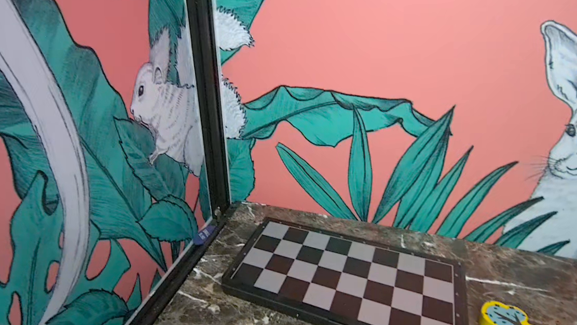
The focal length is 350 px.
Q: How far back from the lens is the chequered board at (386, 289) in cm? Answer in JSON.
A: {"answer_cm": 42.1}
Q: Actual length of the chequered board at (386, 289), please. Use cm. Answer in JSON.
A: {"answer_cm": 26.7}
